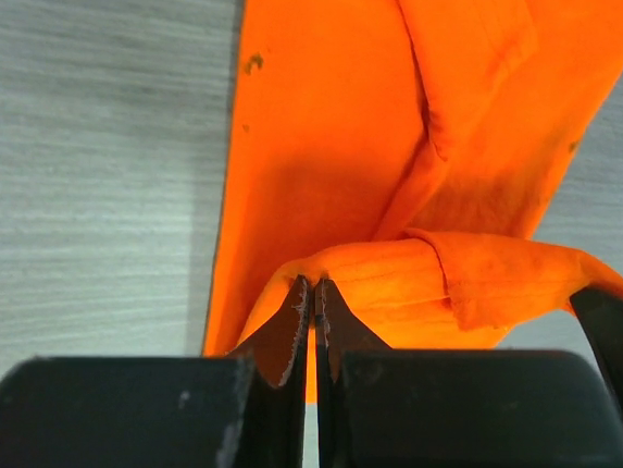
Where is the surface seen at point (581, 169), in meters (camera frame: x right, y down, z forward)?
(0.173, -0.042, 0.266)

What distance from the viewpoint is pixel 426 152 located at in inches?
8.13

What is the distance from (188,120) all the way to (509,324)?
17.2 cm

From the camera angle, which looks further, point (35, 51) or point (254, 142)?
point (254, 142)

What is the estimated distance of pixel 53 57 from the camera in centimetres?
15.4

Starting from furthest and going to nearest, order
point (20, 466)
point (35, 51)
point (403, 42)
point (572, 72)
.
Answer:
point (572, 72) > point (403, 42) > point (35, 51) > point (20, 466)

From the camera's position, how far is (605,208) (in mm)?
294

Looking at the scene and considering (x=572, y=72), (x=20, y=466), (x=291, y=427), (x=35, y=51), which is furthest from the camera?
(x=572, y=72)

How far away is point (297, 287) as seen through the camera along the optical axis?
127 mm

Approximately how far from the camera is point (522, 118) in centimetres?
21.7

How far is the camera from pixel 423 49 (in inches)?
7.07

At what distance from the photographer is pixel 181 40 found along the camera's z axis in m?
0.164

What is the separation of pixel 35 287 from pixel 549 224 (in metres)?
0.304

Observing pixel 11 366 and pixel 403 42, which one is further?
pixel 11 366

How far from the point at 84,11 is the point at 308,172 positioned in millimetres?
107

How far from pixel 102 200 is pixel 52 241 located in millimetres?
29

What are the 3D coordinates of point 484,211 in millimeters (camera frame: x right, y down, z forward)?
(101, -13, 245)

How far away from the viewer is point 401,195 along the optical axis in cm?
21.8

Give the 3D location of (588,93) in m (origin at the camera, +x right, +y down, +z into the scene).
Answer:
(0.147, -0.075, 0.219)

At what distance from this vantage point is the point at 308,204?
0.213 m

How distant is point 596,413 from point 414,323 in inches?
6.42

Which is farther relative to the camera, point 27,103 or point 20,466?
point 27,103

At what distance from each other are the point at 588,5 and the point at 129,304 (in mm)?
265
